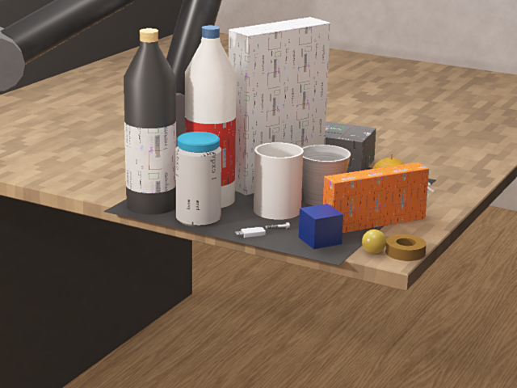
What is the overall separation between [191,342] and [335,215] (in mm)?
1596

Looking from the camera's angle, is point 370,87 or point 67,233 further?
point 67,233

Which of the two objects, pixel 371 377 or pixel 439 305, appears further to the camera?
pixel 439 305

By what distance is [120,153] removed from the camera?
7.368 ft

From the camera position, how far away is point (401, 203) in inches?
75.30

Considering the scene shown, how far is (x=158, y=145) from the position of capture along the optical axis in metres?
1.899

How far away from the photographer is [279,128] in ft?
6.690

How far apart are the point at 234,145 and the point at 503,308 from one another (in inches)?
73.16

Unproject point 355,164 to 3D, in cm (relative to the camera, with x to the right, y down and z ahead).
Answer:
(18.4, -5.6, 214.5)

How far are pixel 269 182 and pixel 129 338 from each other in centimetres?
154.5

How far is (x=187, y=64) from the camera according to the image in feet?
6.855

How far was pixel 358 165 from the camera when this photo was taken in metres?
2.143

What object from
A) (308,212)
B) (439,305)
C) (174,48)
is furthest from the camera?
(439,305)

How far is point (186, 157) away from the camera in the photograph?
6.065ft

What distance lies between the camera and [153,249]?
336.3 cm

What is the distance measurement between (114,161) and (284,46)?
17.17 inches

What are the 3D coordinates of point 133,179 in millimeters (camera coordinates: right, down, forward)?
(-213, -26, 1926)
